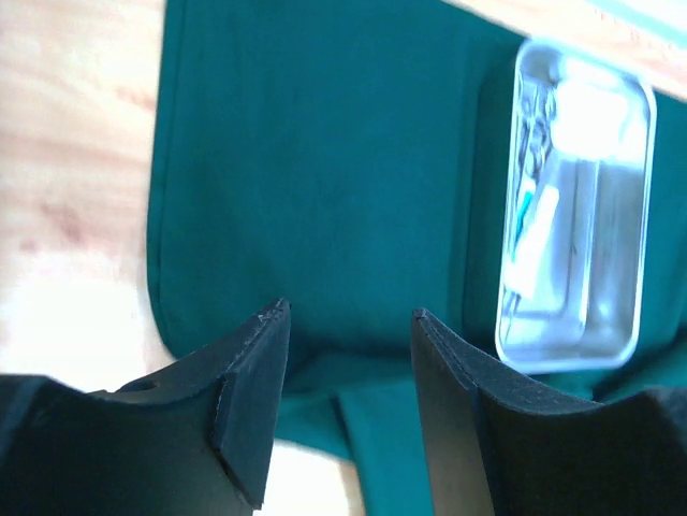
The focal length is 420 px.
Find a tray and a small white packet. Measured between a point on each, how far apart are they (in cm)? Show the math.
Tray: at (634, 247), depth ≈ 35.7 cm
Small white packet: at (534, 238), depth ≈ 33.8 cm
Offset across the image ≈ 9.7 cm
Depth offset = 35.7 - 33.8 = 1.9 cm
Straight-line distance = sqrt(offset across the image^2 + depth offset^2) = sqrt(9.7^2 + 1.9^2) = 9.9 cm
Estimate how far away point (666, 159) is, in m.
0.435
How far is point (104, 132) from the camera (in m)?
0.223
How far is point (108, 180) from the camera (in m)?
0.225
